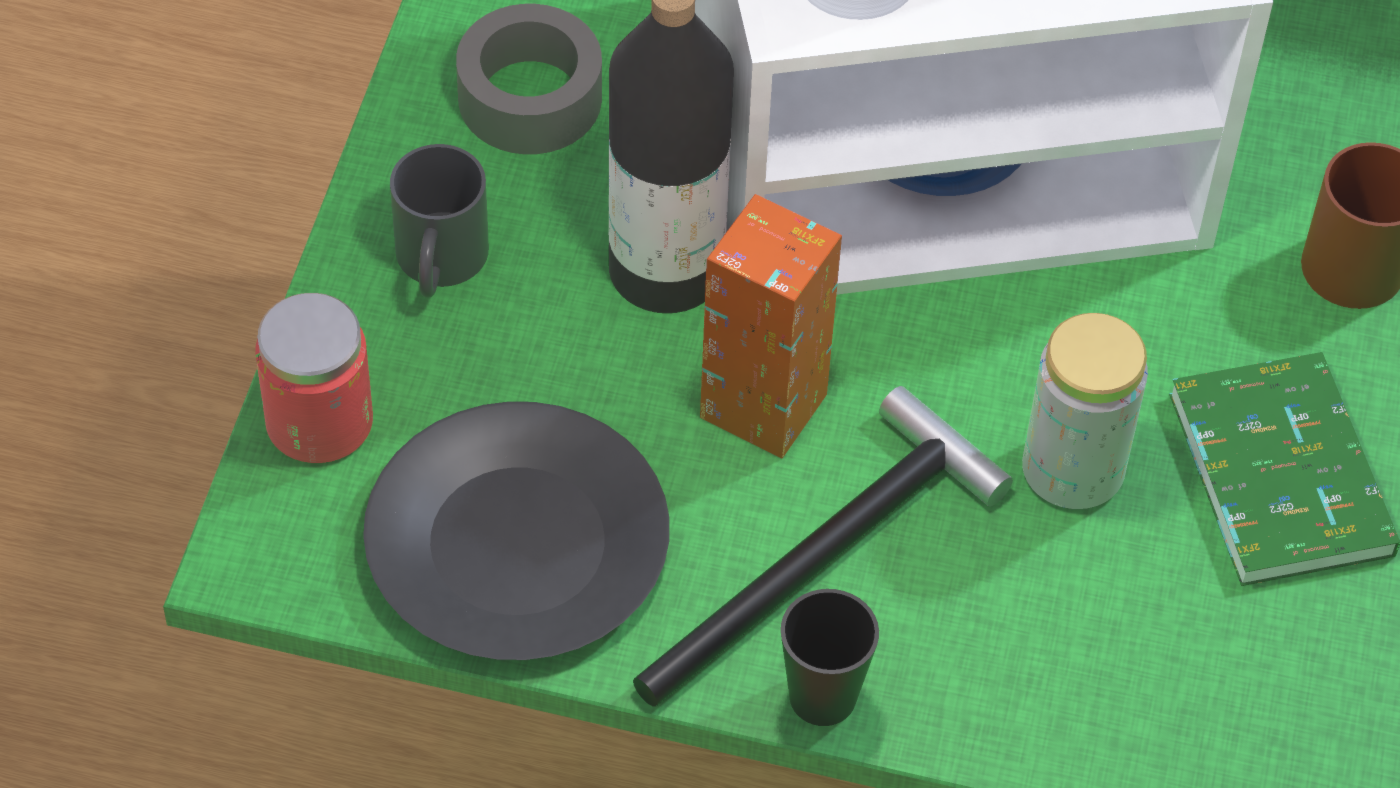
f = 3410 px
(1) Camera distance of pixel x=551, y=466? (in m)
Solution: Estimated at 2.48 metres.
(2) Please estimate how far the hammer at x=833, y=538 lies from the cup at x=827, y=653. (in m)
Solution: Roughly 0.09 metres in a straight line.
(3) Compared with the box at x=768, y=325, is pixel x=211, y=729 closer to the camera?
Solution: No
(4) Where along the depth axis is the hammer at x=833, y=538, counting from the camera? (in m)
Solution: Somewhere near 2.43 metres.
(5) Determine whether the cup at x=827, y=653 is located at a distance greater than 5.9 metres from the camera.
Solution: No
(6) I need the actual distance from pixel x=797, y=185 to the box at x=768, y=325, not the on-screen one. (in m)
Solution: About 0.14 metres, straight-line.
